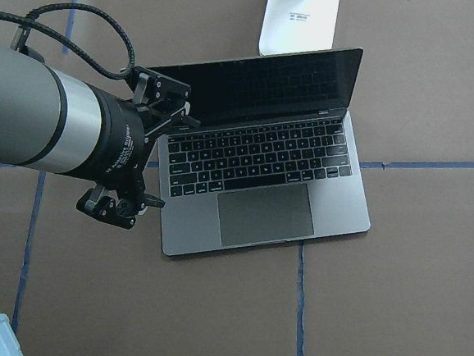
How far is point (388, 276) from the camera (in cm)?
83.4
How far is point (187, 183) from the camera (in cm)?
87.3
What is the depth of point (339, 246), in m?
0.853
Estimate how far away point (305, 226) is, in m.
0.854
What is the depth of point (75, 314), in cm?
81.5
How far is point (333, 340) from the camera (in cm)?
80.1
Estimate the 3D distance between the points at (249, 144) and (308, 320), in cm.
29.0
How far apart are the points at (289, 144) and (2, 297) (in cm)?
47.3
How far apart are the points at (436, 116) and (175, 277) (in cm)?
48.4
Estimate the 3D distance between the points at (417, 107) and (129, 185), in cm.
54.2
